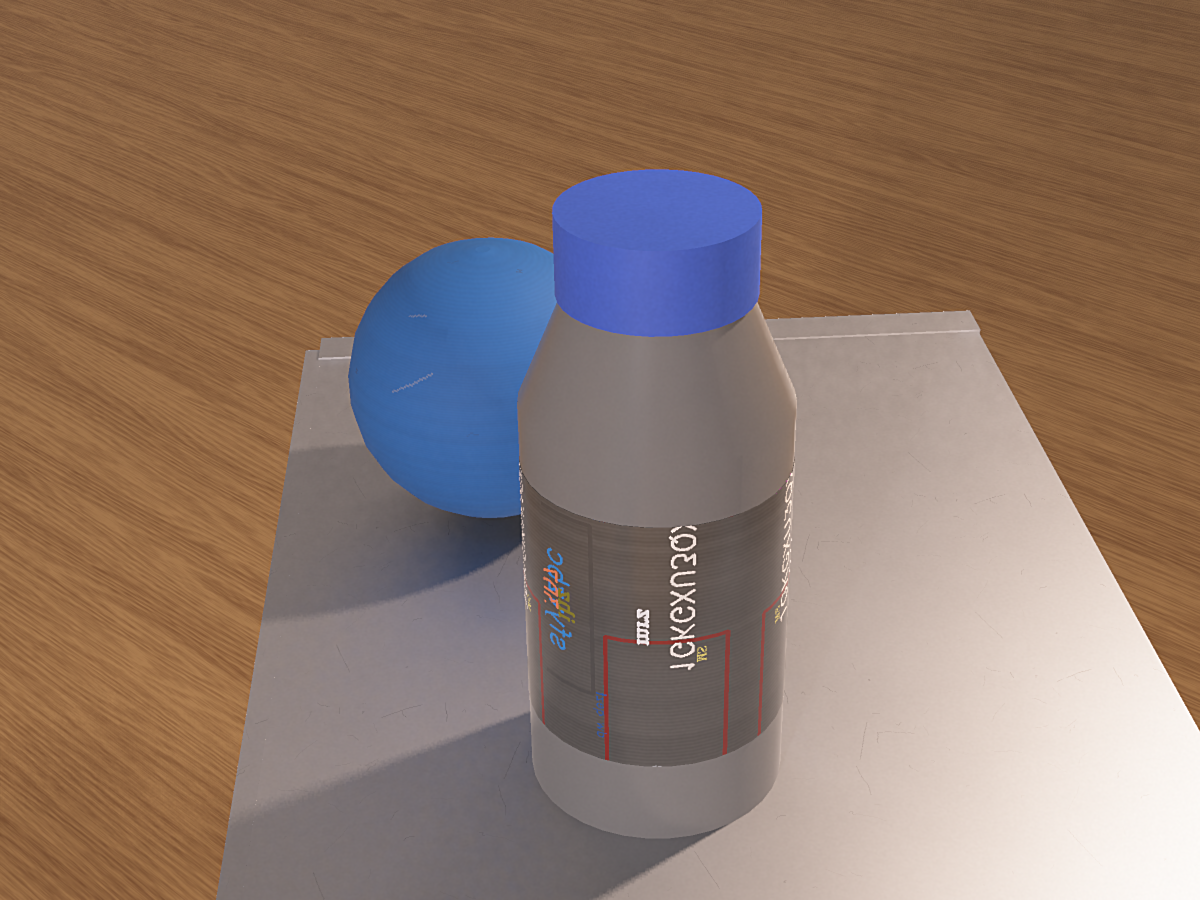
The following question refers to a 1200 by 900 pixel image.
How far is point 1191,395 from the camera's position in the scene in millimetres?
1503

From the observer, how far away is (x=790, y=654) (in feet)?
1.09

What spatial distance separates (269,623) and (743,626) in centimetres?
10.9

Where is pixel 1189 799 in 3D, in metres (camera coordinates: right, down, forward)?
(0.097, 0.057, 0.297)

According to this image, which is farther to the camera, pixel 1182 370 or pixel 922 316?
pixel 1182 370

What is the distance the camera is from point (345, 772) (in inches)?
12.03

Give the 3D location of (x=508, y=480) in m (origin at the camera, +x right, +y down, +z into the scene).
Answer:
(-0.018, 0.006, 0.348)

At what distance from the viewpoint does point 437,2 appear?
8.238 ft

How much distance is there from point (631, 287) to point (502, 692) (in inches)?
4.03

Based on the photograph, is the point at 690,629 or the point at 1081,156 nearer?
the point at 690,629

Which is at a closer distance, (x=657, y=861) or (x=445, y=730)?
(x=657, y=861)

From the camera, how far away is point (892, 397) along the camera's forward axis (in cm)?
41.7

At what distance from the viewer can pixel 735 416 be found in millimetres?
257

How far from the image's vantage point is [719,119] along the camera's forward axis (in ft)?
6.86

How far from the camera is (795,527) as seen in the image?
1.212 feet

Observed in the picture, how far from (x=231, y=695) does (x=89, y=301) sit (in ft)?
2.11

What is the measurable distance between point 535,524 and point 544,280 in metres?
0.09

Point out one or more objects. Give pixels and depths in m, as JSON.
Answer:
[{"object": "bottle", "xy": [656, 509], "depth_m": 0.259}]
